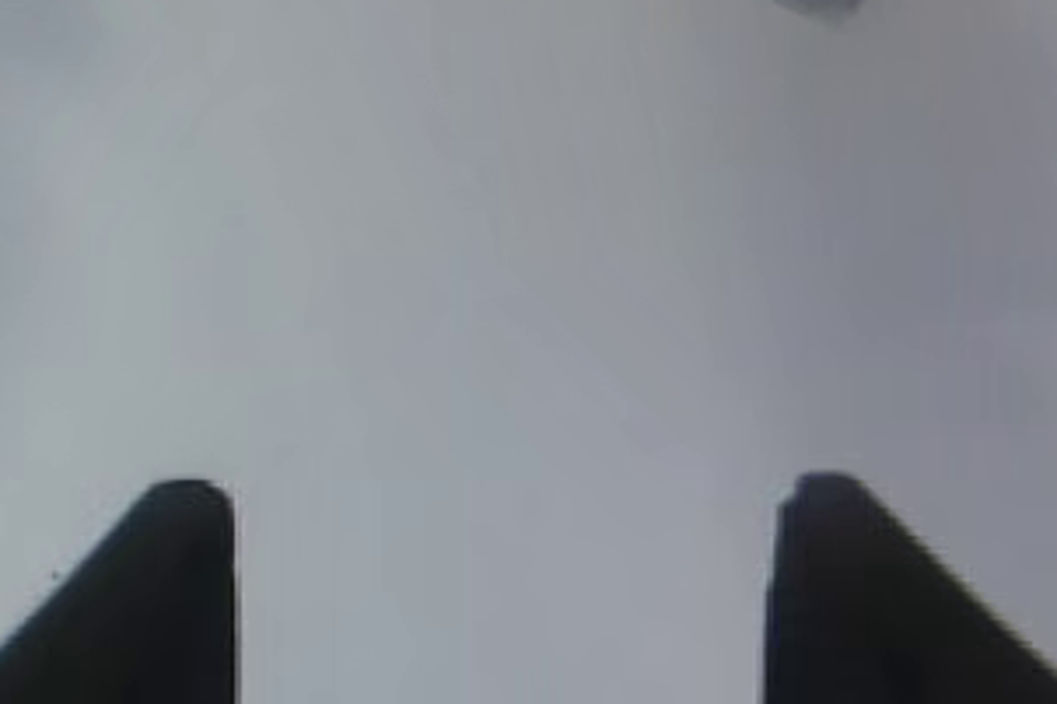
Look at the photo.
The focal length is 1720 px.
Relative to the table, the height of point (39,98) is 0 cm.
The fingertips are 19 cm off the table.
